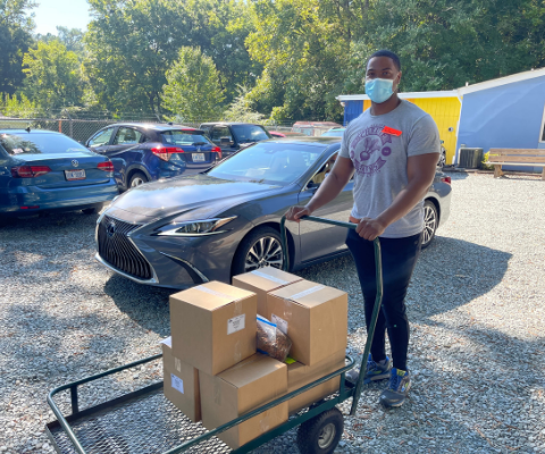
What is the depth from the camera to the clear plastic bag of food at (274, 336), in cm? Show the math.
Edge pixels: (257, 315), (285, 361)
Physical size parallel to the image plane ≈ 25.3 cm
Size in the image = √((285 − 257)² + (361 − 315)²) = 54 px
Focal length ≈ 470 px
Depth = focal length × physical size ÷ size in the image = 470 × 25.3 ÷ 54 = 220.2 cm
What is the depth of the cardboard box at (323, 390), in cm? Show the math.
Edge pixels: (344, 350), (288, 414)
Physical size parallel to the image plane ≈ 40.3 cm
Size in the image = √((344 − 288)² + (414 − 350)²) = 85 px
Depth = focal length × physical size ÷ size in the image = 470 × 40.3 ÷ 85 = 222.8 cm
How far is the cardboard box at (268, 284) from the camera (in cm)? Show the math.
Edge pixels: (292, 273), (257, 313)
Physical size parallel to the image plane ≈ 27.4 cm
Size in the image = √((292 − 257)² + (313 − 273)²) = 53 px
Depth = focal length × physical size ÷ size in the image = 470 × 27.4 ÷ 53 = 243.0 cm
